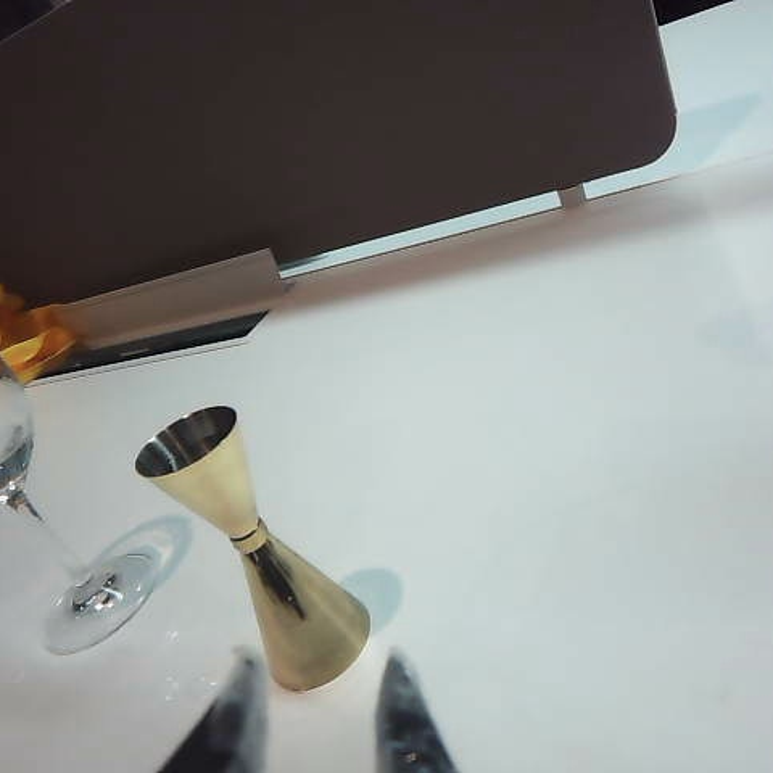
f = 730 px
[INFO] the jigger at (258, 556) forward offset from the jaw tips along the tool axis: 166 mm
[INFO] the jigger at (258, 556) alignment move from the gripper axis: left by 53 mm, then down by 145 mm
